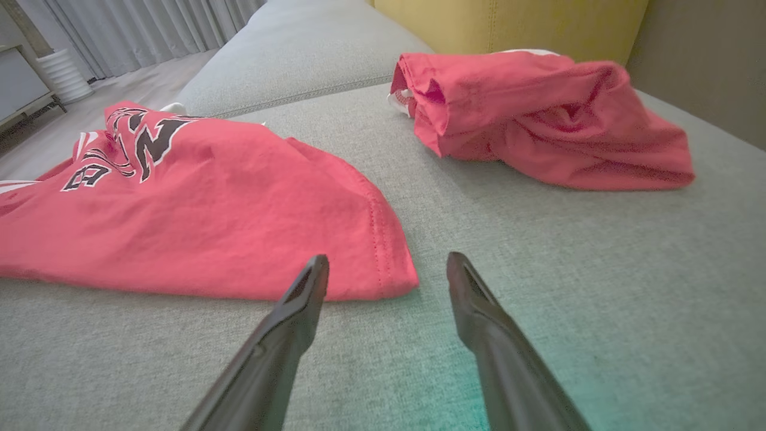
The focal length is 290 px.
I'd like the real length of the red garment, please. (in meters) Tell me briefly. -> I'd say 0.202 metres.
